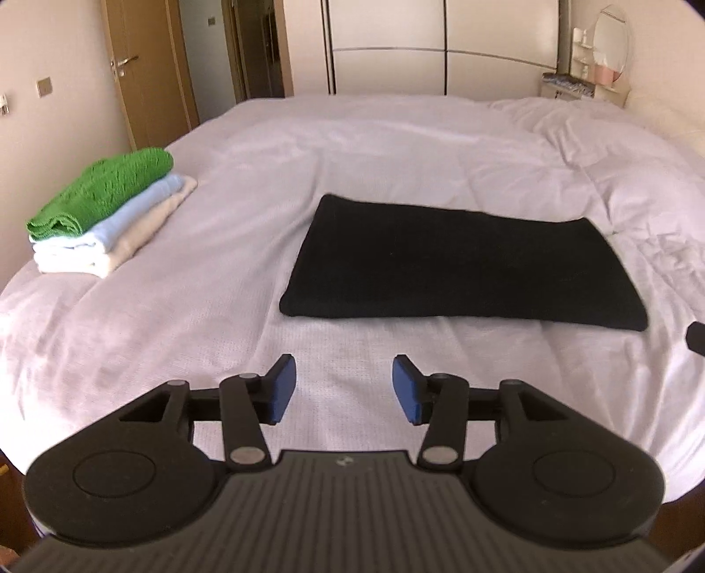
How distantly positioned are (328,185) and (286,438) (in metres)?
0.44

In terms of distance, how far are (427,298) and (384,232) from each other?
0.13 metres

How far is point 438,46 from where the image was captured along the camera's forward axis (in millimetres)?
1767

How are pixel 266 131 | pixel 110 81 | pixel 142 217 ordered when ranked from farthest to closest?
pixel 110 81 > pixel 266 131 > pixel 142 217

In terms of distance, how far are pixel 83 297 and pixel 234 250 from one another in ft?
0.77

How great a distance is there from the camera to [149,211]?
47.4 centimetres

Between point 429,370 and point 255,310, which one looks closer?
point 429,370

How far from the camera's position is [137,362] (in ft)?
0.91

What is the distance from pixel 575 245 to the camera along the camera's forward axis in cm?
38.6

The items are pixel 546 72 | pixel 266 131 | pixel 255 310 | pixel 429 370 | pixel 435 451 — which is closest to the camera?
pixel 435 451

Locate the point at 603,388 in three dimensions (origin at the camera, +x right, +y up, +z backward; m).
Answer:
(0.240, -0.098, -0.232)

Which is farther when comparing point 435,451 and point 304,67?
point 304,67

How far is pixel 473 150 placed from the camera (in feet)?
2.22

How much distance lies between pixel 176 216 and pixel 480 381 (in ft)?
1.77

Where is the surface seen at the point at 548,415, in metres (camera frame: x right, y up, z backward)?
(0.054, -0.036, -0.073)

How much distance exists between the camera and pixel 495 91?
1.89m

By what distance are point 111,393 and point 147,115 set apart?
79.87 inches

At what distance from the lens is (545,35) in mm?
1520

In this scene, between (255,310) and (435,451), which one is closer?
(435,451)

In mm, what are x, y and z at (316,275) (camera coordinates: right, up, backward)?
(-37, 10, -365)

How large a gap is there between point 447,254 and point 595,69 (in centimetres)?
213.3

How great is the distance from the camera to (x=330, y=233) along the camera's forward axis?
0.42m

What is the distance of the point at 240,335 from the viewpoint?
313mm
